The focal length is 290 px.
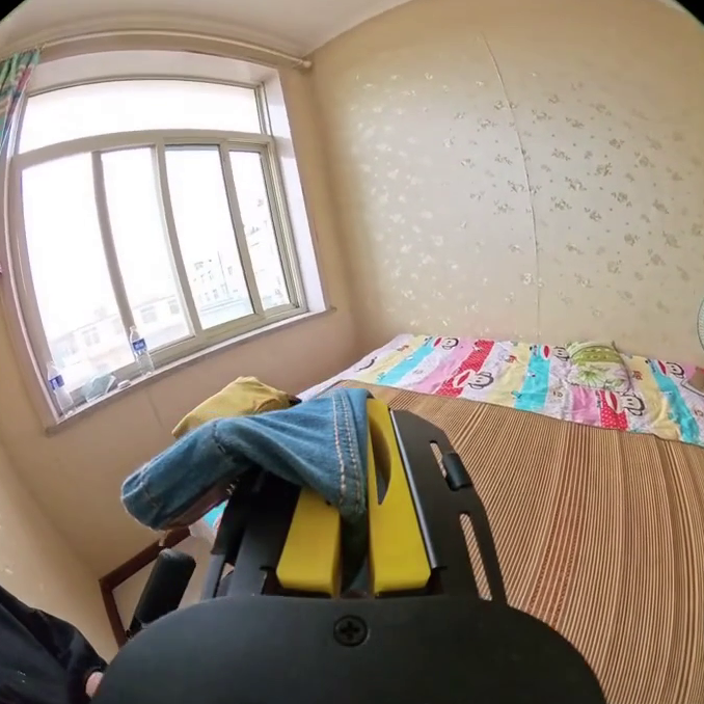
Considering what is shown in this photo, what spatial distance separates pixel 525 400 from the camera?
1.06 meters

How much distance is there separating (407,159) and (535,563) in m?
2.27

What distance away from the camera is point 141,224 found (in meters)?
1.46

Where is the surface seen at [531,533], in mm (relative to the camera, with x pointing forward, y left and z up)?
(498, -421, -396)

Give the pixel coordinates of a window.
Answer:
(153, 231)

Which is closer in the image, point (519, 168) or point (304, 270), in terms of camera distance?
point (519, 168)

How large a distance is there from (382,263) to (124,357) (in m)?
1.89

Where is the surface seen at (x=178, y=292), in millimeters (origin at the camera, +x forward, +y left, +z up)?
(1675, 1114, 424)

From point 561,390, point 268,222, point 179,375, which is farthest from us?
point 268,222

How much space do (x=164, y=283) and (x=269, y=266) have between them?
0.83 m

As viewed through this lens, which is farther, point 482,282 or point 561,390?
point 482,282

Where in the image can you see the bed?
[641,532]

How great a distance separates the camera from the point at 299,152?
203.9cm

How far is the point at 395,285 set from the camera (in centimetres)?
218.4

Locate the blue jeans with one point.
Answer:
(267, 454)

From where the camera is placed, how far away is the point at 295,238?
2.25 metres

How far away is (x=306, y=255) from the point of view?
2242mm

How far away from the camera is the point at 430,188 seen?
1791 millimetres

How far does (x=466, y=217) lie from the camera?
1.70 m

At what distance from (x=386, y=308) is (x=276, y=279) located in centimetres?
90.5
